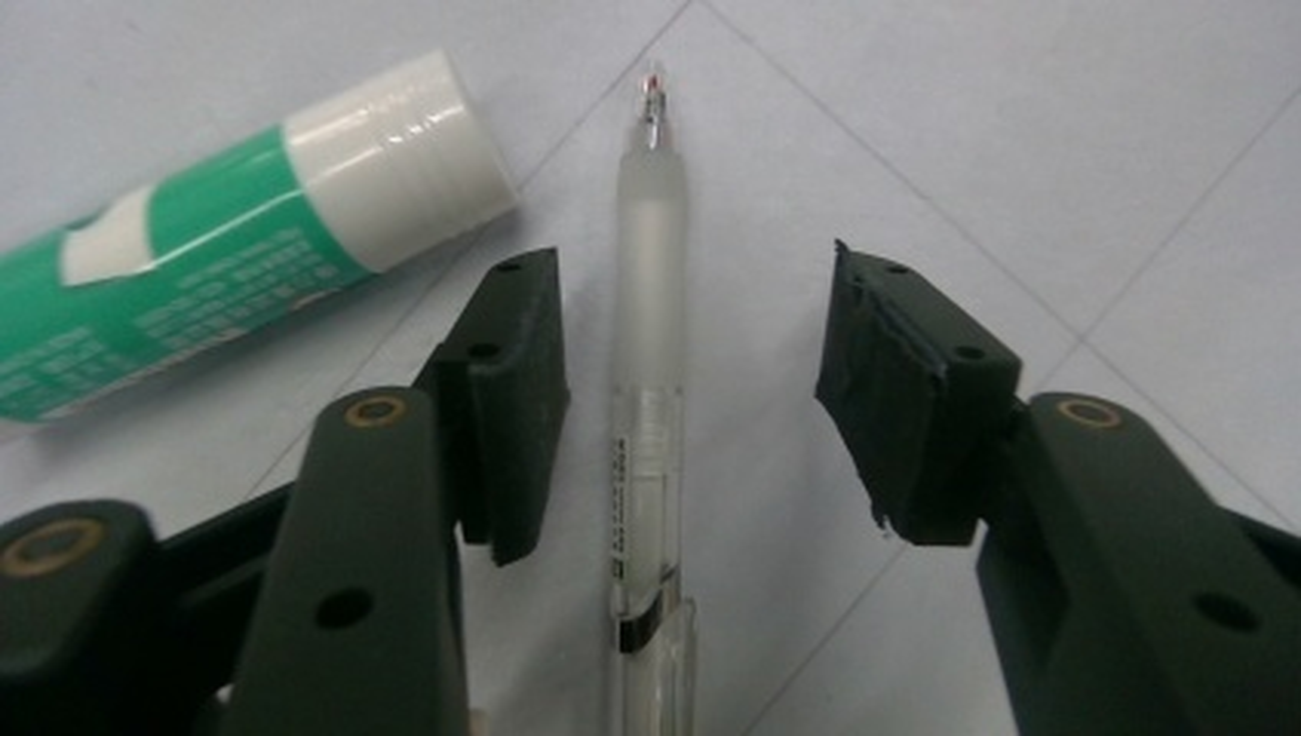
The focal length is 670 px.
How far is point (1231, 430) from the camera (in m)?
0.120
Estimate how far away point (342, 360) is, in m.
0.116
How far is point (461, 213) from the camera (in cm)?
10.0
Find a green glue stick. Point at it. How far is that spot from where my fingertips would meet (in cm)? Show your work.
Where the fingertips would meet: at (680, 339), depth ~ 10.8 cm
Green glue stick: at (372, 176), depth ~ 9.3 cm
Ahead = object depth - fingertip depth = 9.3 - 10.8 = -1.5 cm
Right of the fingertips ~ -4.4 cm
Down from the fingertips ~ -2.2 cm
Total distance = sqrt(ahead**2 + right**2 + down**2) = sqrt((-1.5)**2 + (-4.4)**2 + (-2.2)**2) = 5.1 cm
